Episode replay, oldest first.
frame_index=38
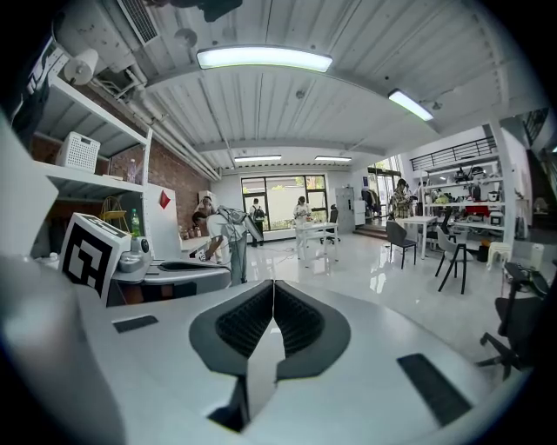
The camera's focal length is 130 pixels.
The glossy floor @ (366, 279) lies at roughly 1.69 meters from the camera.
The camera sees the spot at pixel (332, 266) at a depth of 2.35 meters.
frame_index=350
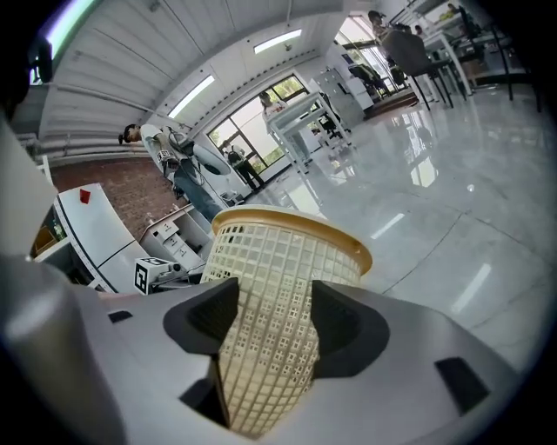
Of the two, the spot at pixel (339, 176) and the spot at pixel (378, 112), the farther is the spot at pixel (378, 112).
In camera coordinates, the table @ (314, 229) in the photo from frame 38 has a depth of 2.46 meters.
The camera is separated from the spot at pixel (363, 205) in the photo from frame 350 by 0.45 meters.
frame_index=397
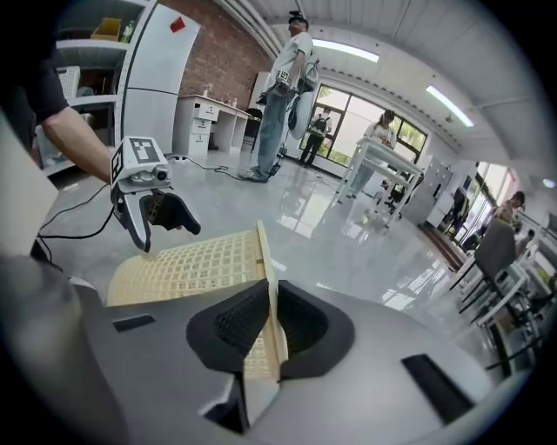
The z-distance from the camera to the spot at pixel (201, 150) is 1.60 meters.
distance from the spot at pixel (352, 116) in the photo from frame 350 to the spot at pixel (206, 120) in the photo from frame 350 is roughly 4.41 meters
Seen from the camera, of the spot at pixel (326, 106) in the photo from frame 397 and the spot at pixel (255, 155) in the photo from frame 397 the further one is the spot at pixel (326, 106) in the photo from frame 397.
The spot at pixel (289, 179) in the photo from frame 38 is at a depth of 4.72 meters.
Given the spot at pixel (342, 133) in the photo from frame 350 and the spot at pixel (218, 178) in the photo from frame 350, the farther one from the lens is the spot at pixel (218, 178) in the photo from frame 350.
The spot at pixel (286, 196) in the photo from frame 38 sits 4.76 meters from the camera.
